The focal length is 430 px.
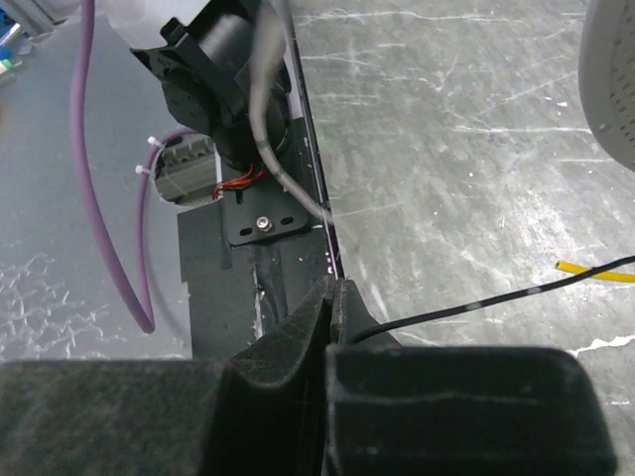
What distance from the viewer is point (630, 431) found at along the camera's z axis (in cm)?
24.6

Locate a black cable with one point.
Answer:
(481, 302)

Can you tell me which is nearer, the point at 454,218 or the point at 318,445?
the point at 318,445

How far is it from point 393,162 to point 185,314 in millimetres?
210

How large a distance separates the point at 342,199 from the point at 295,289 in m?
0.084

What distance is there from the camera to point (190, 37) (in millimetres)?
250

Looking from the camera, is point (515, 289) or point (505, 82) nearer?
point (515, 289)

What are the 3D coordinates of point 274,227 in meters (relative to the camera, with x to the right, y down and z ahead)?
(-0.034, -0.009, 0.354)

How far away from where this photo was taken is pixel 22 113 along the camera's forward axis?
49.8 cm

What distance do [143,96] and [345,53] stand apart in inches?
8.46

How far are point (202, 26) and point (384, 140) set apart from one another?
6.89 inches

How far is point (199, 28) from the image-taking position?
25.8 centimetres

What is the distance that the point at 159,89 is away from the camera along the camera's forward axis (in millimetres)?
460

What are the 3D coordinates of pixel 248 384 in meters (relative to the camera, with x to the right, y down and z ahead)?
(-0.007, 0.014, 0.043)

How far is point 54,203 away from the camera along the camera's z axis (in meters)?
0.433

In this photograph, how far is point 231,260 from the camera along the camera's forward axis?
357 mm

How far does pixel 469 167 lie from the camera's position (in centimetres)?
34.3

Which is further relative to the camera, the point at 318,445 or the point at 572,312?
the point at 572,312
